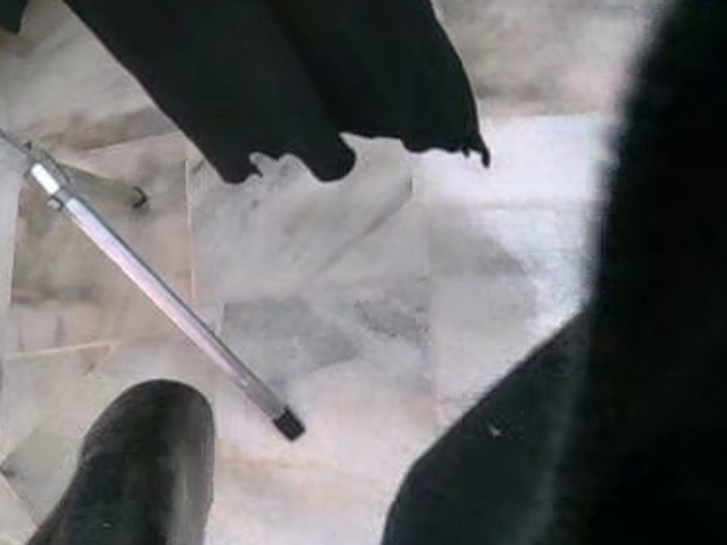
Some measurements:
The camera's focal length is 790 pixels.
Input: hey which is further back, pixel x=22, y=159 or pixel x=308, y=422
Output: Pixel x=308, y=422.
Input: How far away from the viewer does pixel x=33, y=273 sit?
Output: About 1091 mm.
Input: Find the distance between pixel x=130, y=205 and the camera.
Output: About 1090 mm.
Input: does pixel x=256, y=223 sit further than 1700 mm away from the lens
Output: No.
Input: Need depth of pixel x=470, y=238 from the camera.
Output: About 883 mm.
Input: Where along the depth axis is pixel x=345, y=159, counting from the camera?
Output: About 841 mm.
